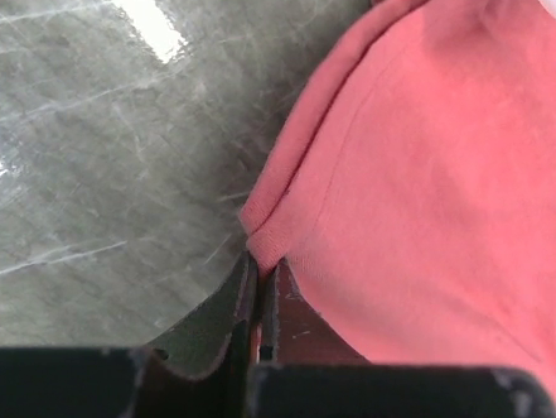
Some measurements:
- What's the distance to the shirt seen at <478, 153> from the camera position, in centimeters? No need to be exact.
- 28 cm.
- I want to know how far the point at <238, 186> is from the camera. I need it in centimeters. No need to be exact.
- 25 cm.
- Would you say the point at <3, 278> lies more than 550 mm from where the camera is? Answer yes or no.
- No.
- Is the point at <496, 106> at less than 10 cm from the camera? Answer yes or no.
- No.
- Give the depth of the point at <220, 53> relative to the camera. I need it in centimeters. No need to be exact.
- 23 cm.
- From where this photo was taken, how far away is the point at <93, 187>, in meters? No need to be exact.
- 0.23 m.
